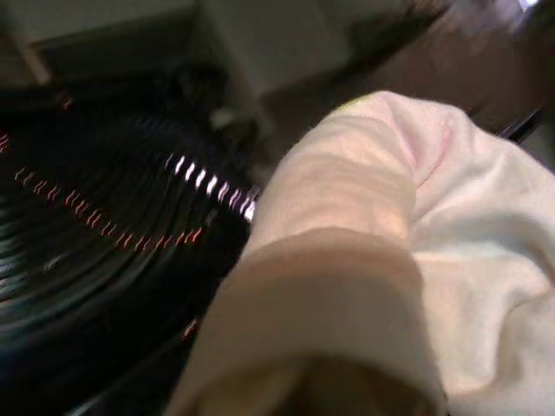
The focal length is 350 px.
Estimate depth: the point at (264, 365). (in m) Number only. 0.068
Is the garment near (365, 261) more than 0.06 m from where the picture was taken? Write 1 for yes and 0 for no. 1
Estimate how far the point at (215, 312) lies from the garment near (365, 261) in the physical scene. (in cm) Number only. 3.6
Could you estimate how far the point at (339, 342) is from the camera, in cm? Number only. 6.8
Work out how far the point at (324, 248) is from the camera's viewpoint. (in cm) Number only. 7.9
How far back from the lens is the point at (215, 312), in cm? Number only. 8.1
